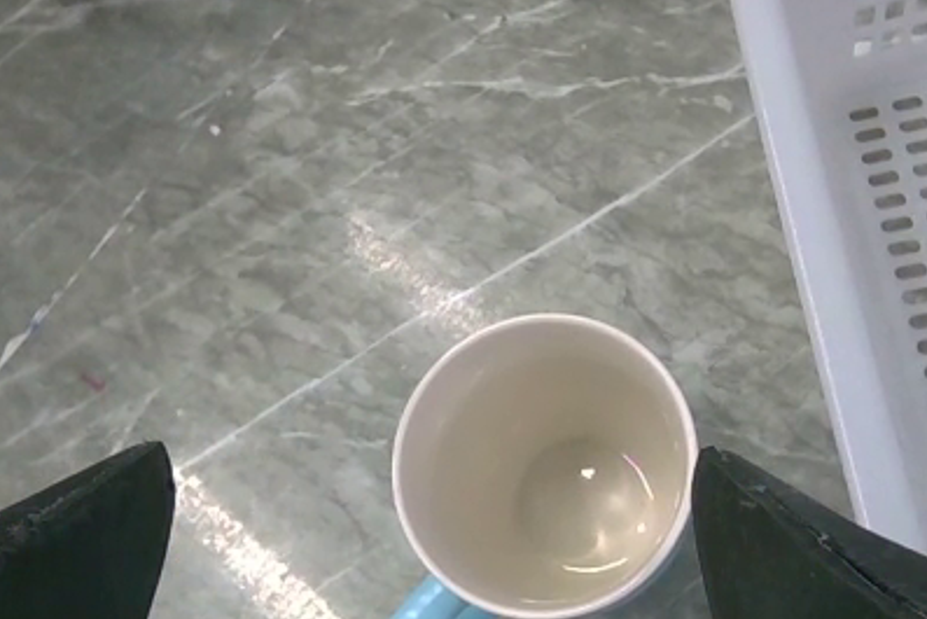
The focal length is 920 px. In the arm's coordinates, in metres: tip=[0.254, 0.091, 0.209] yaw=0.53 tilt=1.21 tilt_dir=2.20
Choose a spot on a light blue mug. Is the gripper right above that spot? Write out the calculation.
Light blue mug: pixel (547, 433)
Going straight down, the gripper lands at: (584, 572)
Offset right in the image ≈ -0.008 m
Offset up in the image ≈ 0.045 m
Image right, in the arm's axes = (cos(yaw), sin(yaw)) = (cos(0.53), sin(0.53)) = (0.863, 0.506)
Image up, in the arm's axes = (-sin(yaw), cos(yaw)) = (-0.506, 0.863)
Move = offset right * image right + offset up * image up = -0.008 * (0.863, 0.506) + 0.045 * (-0.506, 0.863) = (-0.030, 0.035) m
New position = tip + move = (0.254, 0.091) + (-0.030, 0.035) = (0.224, 0.126) m
Distance to move = sqrt((-0.030)^2 + 0.035^2) = 0.046 m
Lined up (within 0.02 m)? 0.046 >= 0.02, so no
